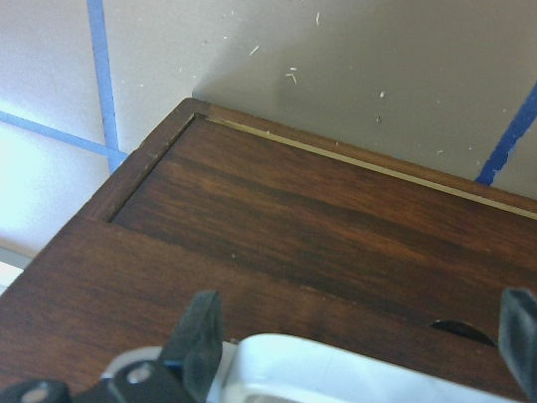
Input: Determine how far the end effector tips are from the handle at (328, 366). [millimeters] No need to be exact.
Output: I estimate 25mm.
